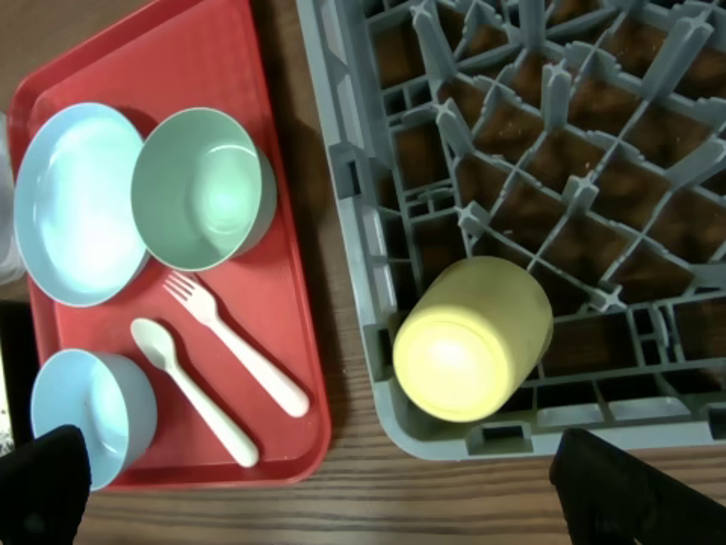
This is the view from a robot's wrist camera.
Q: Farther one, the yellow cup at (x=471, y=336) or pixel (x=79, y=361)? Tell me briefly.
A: Pixel (x=79, y=361) is deeper.
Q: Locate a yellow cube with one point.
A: I'd need a view that shows the yellow cube, and this one doesn't.
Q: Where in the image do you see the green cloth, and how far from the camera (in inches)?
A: I'd need a view that shows the green cloth, and this one doesn't.
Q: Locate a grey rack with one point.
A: (x=569, y=152)
